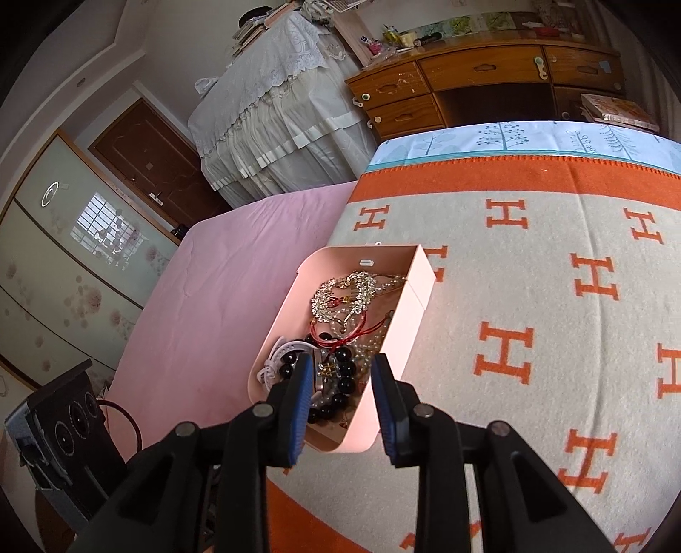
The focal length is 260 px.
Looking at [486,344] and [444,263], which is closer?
[486,344]

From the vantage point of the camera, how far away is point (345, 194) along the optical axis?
64.8cm

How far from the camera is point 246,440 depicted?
0.063 meters

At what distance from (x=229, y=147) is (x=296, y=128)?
0.661 metres

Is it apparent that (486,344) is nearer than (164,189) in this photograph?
Yes

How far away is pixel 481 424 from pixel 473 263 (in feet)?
0.467

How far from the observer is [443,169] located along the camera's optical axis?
31.1 centimetres

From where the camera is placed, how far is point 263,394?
23.7 centimetres

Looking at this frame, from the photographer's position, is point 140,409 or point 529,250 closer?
point 529,250

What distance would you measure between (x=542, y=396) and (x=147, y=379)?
1.214m

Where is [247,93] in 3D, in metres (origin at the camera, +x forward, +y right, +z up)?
(1.101, -0.538, 1.147)

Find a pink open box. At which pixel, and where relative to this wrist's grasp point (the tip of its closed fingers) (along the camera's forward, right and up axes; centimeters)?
[404, 323], offset (6.7, 4.8, 1.3)

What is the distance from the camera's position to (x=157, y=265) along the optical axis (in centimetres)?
199.7

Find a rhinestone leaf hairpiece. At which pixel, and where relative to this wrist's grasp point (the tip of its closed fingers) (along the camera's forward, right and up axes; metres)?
(344, 293), offset (0.150, 0.003, 0.036)

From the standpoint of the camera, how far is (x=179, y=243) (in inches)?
82.72

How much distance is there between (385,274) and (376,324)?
5.7 cm

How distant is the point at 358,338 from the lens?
0.787ft

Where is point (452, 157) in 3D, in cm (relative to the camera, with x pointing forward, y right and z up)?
(31.7, 16.1, 19.8)

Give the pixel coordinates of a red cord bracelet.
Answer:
(340, 335)

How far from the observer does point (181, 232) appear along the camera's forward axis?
232.7 centimetres
